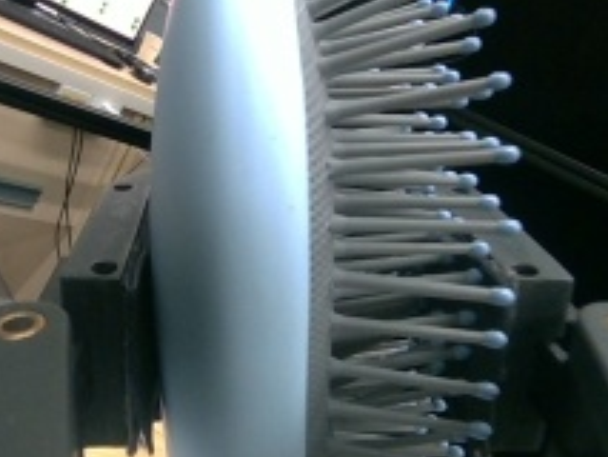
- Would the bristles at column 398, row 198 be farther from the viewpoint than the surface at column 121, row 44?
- no
